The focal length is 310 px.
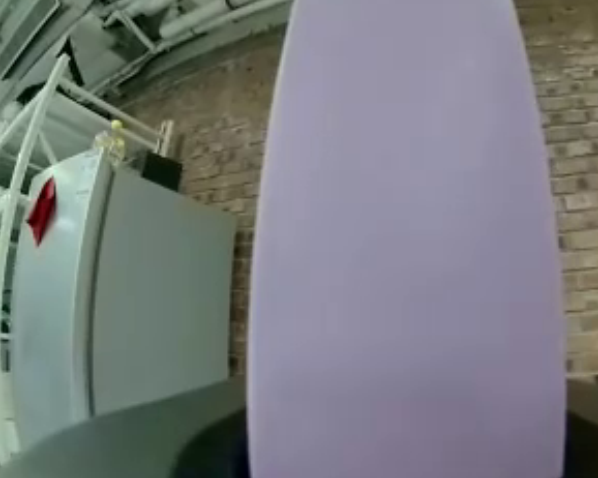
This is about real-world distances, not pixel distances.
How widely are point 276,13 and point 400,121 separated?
1.92 metres

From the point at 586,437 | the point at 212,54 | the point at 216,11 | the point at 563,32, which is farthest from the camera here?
the point at 212,54

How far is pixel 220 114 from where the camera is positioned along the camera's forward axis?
1518mm

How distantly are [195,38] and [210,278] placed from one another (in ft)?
5.50

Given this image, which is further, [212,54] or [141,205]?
[212,54]

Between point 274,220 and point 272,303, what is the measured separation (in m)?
0.02

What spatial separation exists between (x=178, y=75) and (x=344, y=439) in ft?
7.18

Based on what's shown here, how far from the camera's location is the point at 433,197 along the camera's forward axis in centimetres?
6.7

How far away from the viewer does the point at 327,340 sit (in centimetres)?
7.1

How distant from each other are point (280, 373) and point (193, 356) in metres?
1.04

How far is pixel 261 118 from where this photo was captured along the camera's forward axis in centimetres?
136.5

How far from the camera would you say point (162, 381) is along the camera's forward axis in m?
0.89

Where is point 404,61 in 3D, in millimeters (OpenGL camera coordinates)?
(26, 49, -74)

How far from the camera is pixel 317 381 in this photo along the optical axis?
7.0cm

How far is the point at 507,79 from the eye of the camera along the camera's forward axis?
0.06 m

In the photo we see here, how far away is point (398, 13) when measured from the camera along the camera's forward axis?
77 mm

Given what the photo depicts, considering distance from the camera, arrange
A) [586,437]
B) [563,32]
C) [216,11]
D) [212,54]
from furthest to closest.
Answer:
[212,54], [216,11], [563,32], [586,437]

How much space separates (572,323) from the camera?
634 millimetres

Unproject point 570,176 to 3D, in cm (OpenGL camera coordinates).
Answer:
(80.1, 17.6, -68.6)

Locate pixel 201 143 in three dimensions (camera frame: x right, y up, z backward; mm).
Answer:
(-487, 448, -1534)

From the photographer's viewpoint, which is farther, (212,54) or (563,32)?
(212,54)

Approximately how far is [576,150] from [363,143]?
3.465 feet

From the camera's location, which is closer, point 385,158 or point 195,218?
point 385,158
